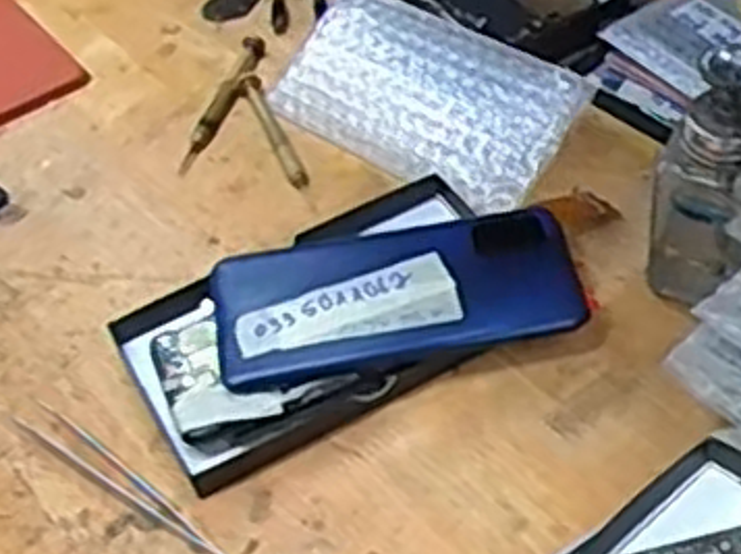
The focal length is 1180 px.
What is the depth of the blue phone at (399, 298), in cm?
53.9
